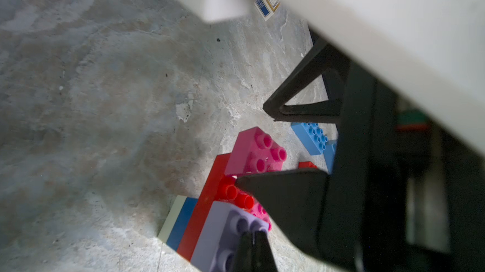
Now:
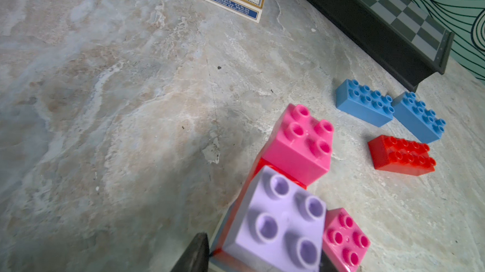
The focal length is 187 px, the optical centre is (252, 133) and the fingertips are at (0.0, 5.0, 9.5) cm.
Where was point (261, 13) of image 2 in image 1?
[271, 15]
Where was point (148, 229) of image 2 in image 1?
[101, 149]
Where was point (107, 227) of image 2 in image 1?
[60, 129]
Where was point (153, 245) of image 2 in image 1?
[102, 165]
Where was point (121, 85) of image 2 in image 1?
out of view
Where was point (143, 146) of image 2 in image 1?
[122, 71]
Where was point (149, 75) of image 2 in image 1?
[152, 6]
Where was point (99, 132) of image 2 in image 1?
[81, 33]
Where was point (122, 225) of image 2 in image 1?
[76, 135]
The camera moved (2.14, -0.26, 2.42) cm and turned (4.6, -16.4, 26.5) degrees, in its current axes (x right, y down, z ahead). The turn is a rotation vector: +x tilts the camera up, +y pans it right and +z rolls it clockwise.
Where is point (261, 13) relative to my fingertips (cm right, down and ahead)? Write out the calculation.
Same point in image 1: (271, 15)
Lens distortion: small, but non-square pixels can throw off triangulation
Depth: about 24.3 cm
Right of the camera: about 1.2 cm
Down from the camera: about -14.7 cm
From the fingertips = (right, down, depth) - fingertips = (1.2, -14.7, 24.3) - (0.0, 5.0, 9.5) = (1.2, -19.7, 14.8) cm
Between the fingers? no
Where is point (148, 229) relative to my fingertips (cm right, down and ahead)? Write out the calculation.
Same point in image 1: (101, 149)
Lens distortion: small
Without the rotation = (101, 149) rotated by (-4.6, 16.4, -26.5) degrees = (193, 207)
Parallax in x = 193 - 148 = 45 px
Pixels from centre = 193 - 252 = -59 px
Depth = (focal length * move right - pixels from centre * move ahead) / parallax = (187 * 2.14 - (-59) * 2.42) / 45 = (400.18 - (-142.78)) / 45 = 542.96 / 45 = 12.1 cm
Right of the camera: about -6.7 cm
Down from the camera: about 5.8 cm
From the fingertips = (right, down, depth) - fingertips = (-6.7, 5.8, 12.1) - (0.0, 5.0, 9.5) = (-6.7, 0.8, 2.6) cm
Between the fingers? no
